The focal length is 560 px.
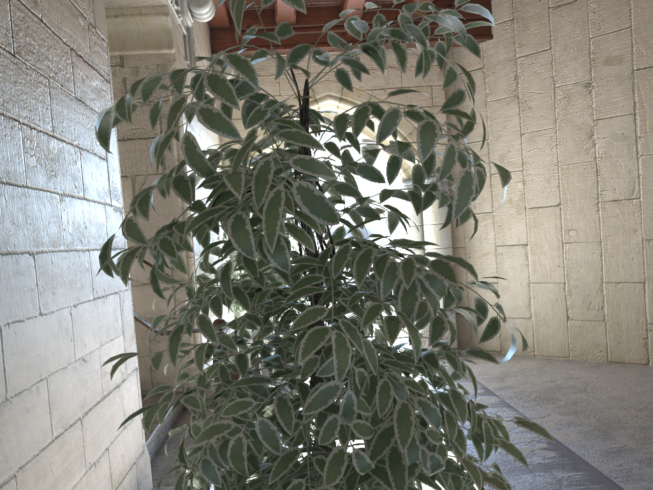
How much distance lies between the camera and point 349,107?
527cm

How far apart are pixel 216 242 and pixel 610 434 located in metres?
2.95

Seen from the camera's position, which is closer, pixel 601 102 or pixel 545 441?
pixel 545 441

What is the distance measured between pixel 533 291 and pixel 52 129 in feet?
15.1

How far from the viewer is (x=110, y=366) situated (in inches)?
64.6

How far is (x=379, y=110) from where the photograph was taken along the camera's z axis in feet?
2.98

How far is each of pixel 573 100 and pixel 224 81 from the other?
4787 mm

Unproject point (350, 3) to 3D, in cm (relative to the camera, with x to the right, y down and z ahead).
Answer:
(20, -222, 469)

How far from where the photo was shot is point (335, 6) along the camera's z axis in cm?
507

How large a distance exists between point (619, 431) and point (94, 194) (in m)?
3.05

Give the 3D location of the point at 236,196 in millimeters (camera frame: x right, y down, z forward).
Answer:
(-109, -90, 685)

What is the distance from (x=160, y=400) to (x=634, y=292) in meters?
4.62

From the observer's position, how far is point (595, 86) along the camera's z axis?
184 inches

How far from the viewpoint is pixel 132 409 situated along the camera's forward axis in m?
1.82

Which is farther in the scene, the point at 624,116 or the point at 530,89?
the point at 530,89

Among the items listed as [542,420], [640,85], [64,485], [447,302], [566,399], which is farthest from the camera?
[640,85]

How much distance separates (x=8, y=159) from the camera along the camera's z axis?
3.68 ft

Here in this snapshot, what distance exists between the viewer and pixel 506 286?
531cm

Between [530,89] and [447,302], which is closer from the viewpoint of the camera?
[447,302]

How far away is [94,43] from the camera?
1.72 metres

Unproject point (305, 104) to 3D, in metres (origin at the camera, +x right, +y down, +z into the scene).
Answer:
(-0.04, -0.28, 0.95)

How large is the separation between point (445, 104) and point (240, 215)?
55 cm

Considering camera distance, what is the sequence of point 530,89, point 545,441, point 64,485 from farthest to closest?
point 530,89
point 545,441
point 64,485
